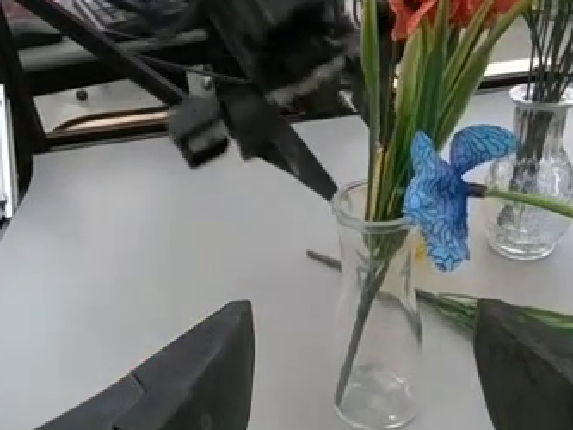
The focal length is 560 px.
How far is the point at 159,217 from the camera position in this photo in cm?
55.1

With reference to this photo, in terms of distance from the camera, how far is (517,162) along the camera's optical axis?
42.0cm

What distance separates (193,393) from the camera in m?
0.068

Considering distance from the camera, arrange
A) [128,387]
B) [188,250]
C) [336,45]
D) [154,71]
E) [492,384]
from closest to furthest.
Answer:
[128,387] → [492,384] → [336,45] → [188,250] → [154,71]

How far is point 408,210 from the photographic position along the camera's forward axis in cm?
14.1

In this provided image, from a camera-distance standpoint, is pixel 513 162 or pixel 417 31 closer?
pixel 417 31

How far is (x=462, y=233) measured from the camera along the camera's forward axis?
0.418 ft

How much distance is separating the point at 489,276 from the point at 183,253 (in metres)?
0.261

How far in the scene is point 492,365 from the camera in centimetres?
9.4

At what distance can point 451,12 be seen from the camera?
0.214m

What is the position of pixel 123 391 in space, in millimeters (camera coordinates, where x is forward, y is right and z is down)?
(68, -20, 22)

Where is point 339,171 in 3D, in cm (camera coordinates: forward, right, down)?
(59.4, 5.8, -4.6)

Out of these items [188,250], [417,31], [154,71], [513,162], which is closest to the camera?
[417,31]

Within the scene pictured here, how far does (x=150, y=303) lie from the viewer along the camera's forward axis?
0.443 metres

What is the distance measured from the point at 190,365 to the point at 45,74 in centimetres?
90.2

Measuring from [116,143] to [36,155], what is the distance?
0.093 metres

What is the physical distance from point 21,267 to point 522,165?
16.96 inches

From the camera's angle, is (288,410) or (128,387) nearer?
(128,387)

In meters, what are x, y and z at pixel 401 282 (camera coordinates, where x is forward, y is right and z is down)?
(0.290, 0.061, 0.036)

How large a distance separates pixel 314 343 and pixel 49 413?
0.178 m

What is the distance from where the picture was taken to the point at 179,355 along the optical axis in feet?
0.258

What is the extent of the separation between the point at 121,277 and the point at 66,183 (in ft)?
0.686

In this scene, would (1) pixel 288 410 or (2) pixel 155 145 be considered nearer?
(1) pixel 288 410
